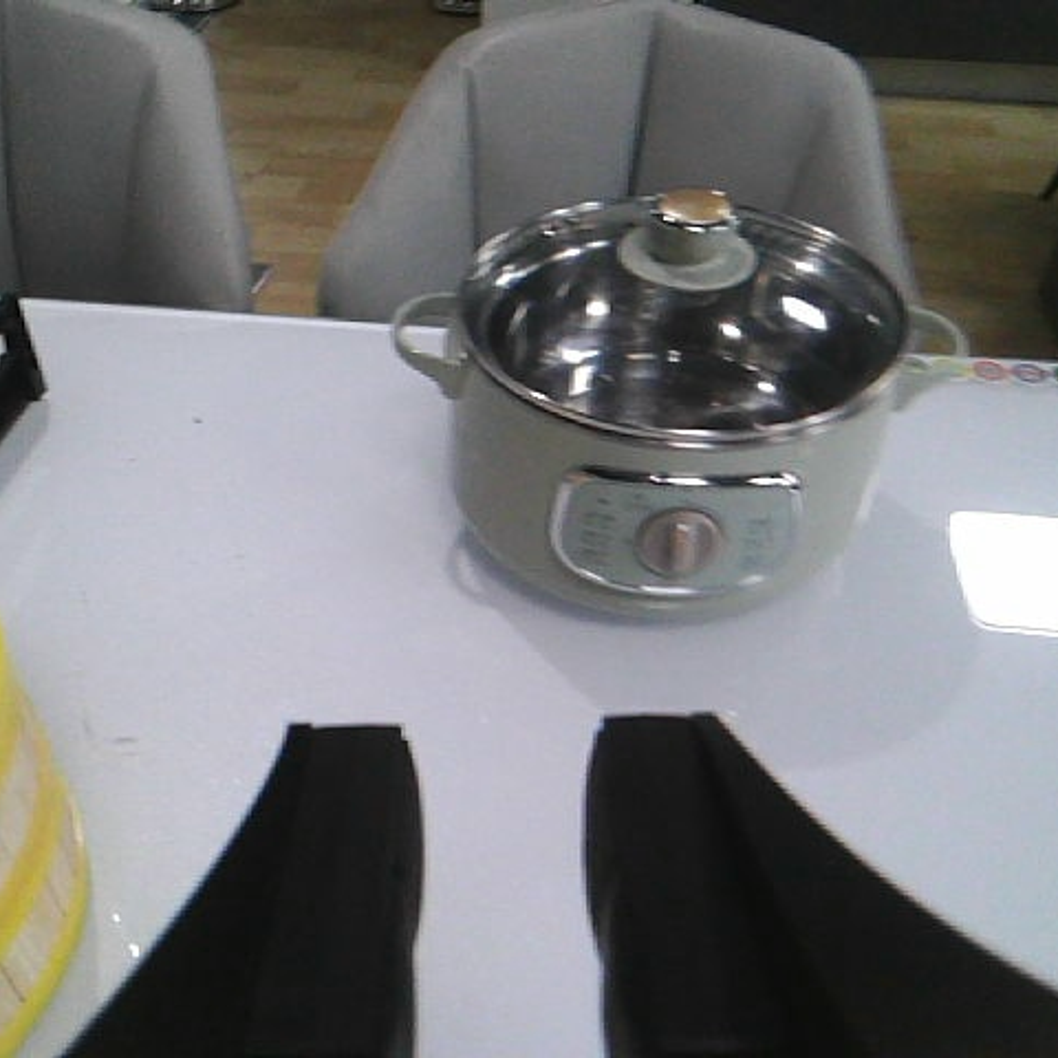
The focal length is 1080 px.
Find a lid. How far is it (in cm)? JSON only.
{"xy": [679, 309], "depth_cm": 56.0}
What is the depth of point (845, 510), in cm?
56.5
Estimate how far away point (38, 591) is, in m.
0.619
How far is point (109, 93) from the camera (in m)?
0.889
